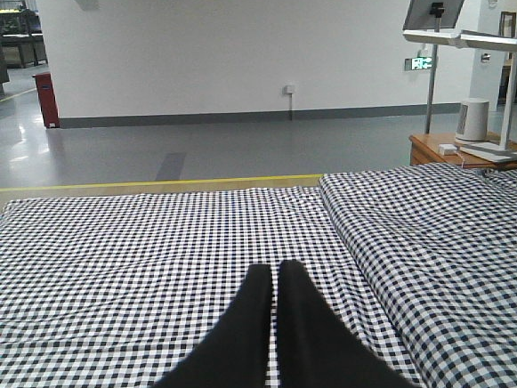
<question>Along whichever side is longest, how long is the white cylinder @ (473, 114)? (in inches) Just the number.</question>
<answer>7.2</answer>
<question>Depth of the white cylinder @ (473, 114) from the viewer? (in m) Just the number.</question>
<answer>1.894</answer>
